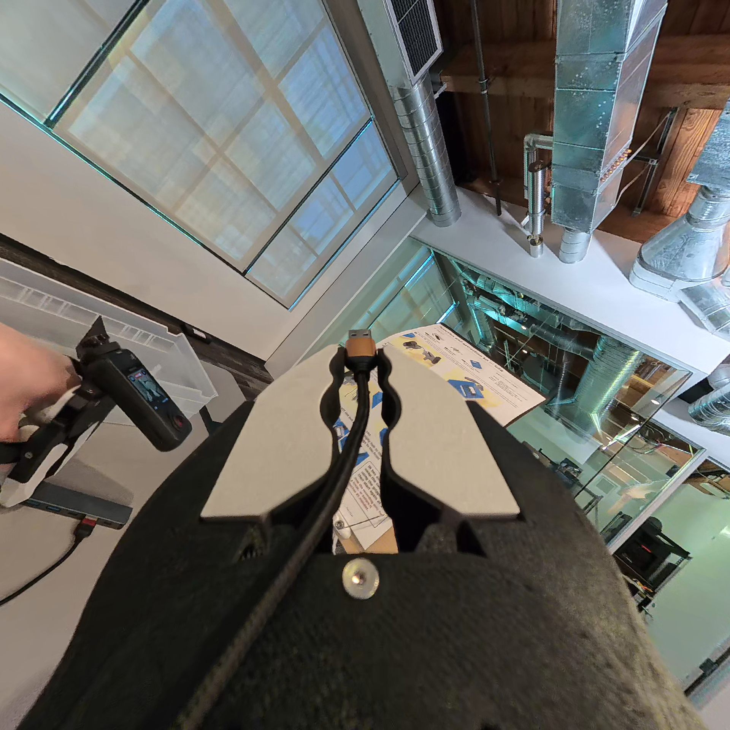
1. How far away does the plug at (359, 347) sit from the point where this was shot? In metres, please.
0.138 m
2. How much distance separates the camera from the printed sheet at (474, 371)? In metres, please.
0.593 m
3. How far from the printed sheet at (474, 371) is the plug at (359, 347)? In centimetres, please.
50.3 cm
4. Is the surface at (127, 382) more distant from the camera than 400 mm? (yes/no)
No
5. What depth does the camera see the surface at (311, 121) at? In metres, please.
2.747 m
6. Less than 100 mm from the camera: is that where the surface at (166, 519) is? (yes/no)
Yes
